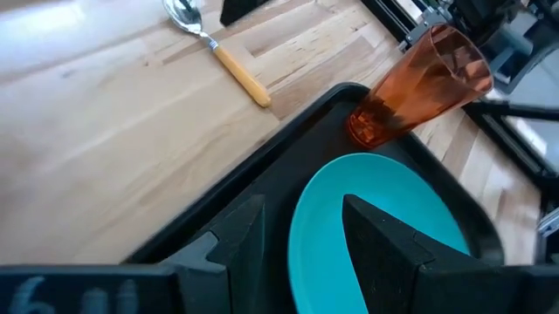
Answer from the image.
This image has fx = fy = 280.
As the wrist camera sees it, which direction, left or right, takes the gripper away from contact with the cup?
left
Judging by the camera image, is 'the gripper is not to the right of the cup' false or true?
true
